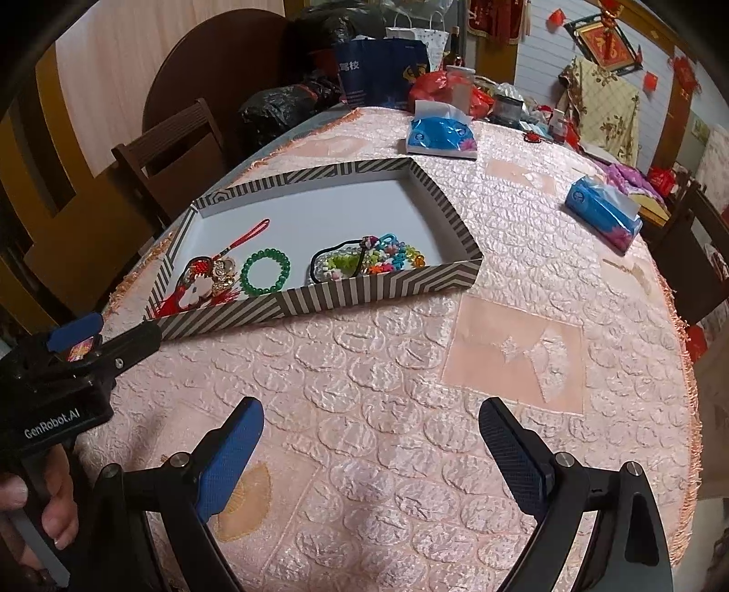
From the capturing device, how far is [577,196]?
320mm

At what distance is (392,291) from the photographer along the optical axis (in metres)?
0.243

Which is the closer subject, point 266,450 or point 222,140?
point 266,450

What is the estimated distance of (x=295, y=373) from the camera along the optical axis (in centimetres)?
21.7

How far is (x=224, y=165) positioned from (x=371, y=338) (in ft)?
3.031

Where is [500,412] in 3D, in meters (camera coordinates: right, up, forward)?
(0.049, -0.033, 0.092)

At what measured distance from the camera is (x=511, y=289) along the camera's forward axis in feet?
0.840

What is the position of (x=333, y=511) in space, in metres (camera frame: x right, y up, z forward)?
(-0.022, -0.126, 0.156)

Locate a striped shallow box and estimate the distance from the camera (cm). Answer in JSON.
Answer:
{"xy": [365, 291], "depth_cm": 23.6}

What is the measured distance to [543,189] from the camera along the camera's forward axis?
0.383 m

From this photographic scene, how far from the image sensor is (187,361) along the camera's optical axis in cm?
22.4

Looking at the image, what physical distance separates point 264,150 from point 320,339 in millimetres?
545

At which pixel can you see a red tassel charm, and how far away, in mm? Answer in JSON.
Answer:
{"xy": [195, 285], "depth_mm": 267}

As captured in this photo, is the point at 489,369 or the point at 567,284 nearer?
the point at 489,369

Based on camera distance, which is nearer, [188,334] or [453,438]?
[453,438]

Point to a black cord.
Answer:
[360,261]

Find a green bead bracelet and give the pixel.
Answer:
(267, 273)

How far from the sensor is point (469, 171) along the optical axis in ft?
1.336

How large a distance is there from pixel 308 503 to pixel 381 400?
0.093 m

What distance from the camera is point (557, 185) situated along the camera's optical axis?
0.401 metres

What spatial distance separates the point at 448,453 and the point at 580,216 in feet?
1.409
